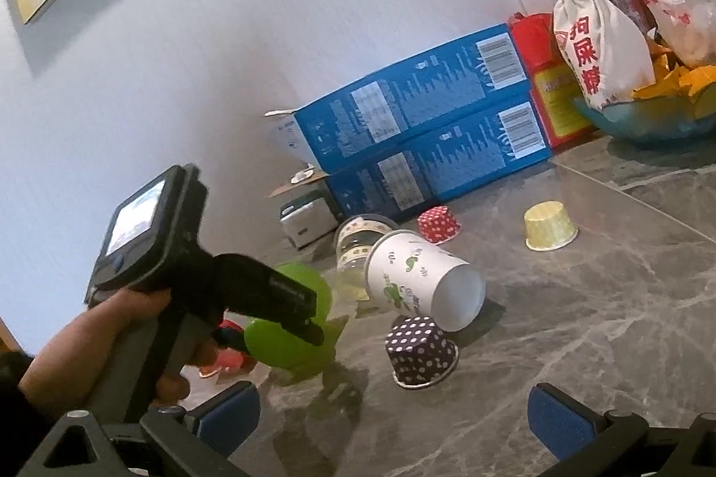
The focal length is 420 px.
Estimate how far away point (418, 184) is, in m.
0.571
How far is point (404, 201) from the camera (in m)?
0.583
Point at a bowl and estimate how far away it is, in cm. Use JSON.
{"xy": [649, 123], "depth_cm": 36.6}
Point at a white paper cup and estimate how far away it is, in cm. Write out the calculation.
Position in the image: (410, 274)
Edge pixels: (368, 256), (483, 302)
Span in pixels = √((483 − 368)² + (302 − 256)²) = 124 px
Real span ≈ 9.8 cm
Depth = focal length × real span / span in pixels = 420 × 9.8 / 124 = 33.2 cm
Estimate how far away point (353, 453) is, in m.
0.253
